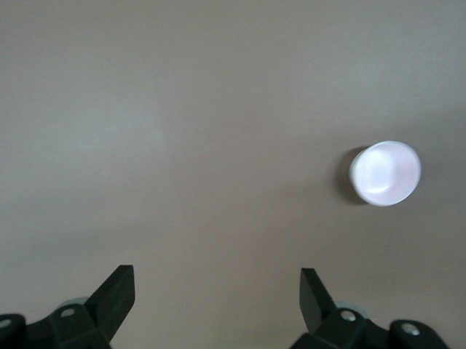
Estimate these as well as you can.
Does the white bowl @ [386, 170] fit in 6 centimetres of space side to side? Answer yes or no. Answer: No
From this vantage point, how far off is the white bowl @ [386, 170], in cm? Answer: 54.5 centimetres
